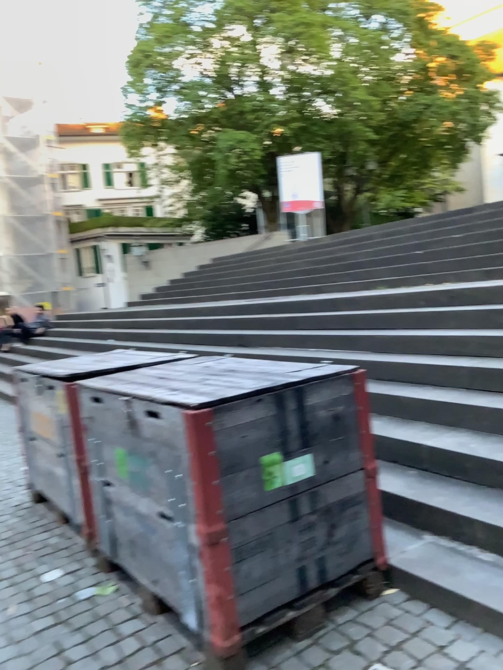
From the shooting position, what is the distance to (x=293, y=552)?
6.68 ft

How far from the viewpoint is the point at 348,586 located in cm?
222

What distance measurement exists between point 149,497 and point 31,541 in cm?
138

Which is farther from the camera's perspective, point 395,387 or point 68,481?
point 395,387

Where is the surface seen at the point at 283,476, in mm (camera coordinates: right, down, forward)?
(118, 540, 2006)

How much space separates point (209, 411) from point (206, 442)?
104 millimetres

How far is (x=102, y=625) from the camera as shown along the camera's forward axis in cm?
230

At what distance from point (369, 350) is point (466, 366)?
3.00ft

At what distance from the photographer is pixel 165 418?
2068 mm

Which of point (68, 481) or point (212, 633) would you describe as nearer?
point (212, 633)

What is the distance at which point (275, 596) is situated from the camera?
78.5 inches

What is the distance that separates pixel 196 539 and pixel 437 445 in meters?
1.53

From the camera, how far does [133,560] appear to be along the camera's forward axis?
2.53m

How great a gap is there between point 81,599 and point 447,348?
2.82 meters

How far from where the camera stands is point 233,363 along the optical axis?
268 cm

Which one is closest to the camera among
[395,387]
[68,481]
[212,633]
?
[212,633]

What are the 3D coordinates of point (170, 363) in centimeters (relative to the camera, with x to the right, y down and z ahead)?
(-42, 19, 292)

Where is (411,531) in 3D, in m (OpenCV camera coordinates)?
(0.75, 0.95, 2.59)

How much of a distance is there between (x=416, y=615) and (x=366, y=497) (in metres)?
0.46

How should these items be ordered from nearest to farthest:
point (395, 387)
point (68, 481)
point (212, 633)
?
point (212, 633), point (68, 481), point (395, 387)

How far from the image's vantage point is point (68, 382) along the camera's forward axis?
3.02 m

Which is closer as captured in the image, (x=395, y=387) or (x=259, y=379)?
(x=259, y=379)

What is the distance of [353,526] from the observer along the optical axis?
2.21m
